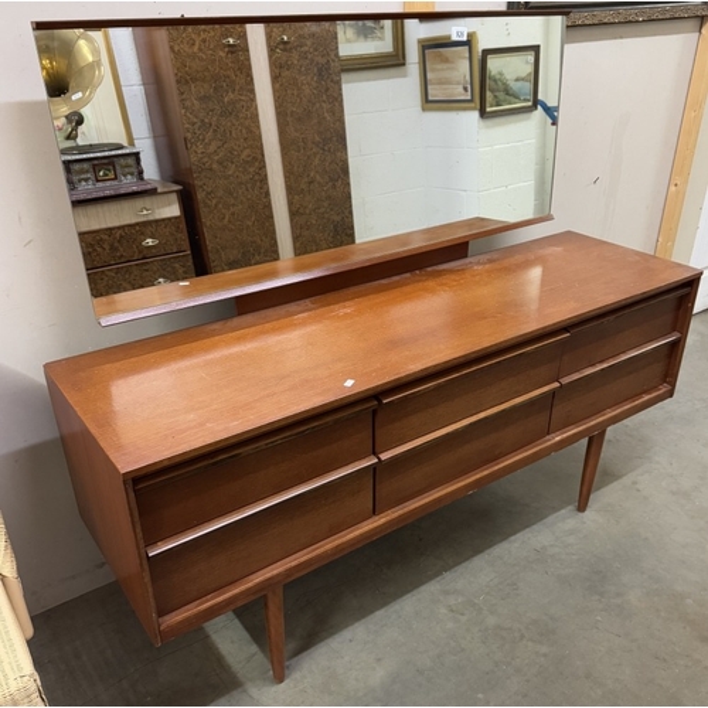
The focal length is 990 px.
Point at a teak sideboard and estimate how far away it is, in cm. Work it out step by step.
Position in the image: (351, 414)
Endpoints: (85, 510), (697, 283)
Size in pixels = √((697 - 85)² + (510 - 283)²) = 653 px
Real size ≈ 132.0 cm
Distance = focal length × real size / size in pixels = 990 × 132.0 / 653 = 200.1 cm
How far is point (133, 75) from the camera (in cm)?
198.2
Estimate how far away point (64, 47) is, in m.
1.92
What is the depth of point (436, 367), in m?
1.96
